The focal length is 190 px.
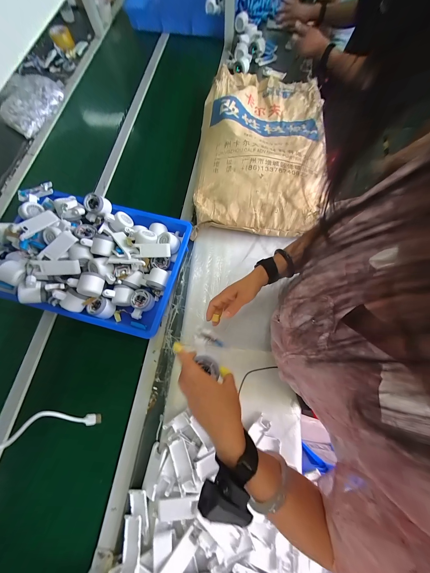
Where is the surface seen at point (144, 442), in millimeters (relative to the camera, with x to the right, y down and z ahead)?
(-178, 393, 482)

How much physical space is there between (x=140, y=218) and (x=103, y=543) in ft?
2.708

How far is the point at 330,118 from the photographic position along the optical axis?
86.2 cm

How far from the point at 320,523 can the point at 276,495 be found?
61mm

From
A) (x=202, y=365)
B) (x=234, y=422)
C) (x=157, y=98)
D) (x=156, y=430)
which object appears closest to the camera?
(x=234, y=422)

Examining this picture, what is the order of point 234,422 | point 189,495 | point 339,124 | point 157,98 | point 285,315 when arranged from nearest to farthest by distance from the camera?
1. point 234,422
2. point 285,315
3. point 189,495
4. point 339,124
5. point 157,98

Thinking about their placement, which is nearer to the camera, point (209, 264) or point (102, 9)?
point (209, 264)

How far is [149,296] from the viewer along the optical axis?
55.6 centimetres

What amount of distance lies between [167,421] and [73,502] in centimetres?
37.6

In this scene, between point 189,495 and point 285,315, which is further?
point 189,495

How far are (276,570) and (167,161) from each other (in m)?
2.169

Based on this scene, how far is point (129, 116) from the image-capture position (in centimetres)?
133.4

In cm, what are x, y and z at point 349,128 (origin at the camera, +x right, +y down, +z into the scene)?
(69.6, -81.8, 99.1)

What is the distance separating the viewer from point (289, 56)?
1.008m

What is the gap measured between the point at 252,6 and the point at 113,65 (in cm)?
83.3

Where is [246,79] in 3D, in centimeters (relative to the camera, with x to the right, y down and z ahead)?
(13.1, -85.0, 78.2)

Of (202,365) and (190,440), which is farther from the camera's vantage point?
(190,440)

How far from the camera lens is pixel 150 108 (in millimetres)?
1280

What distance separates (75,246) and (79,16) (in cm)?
148.2

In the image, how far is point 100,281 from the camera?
0.524 m

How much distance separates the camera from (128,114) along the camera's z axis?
1330 mm

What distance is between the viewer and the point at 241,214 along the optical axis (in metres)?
0.596

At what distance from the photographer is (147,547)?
420 mm
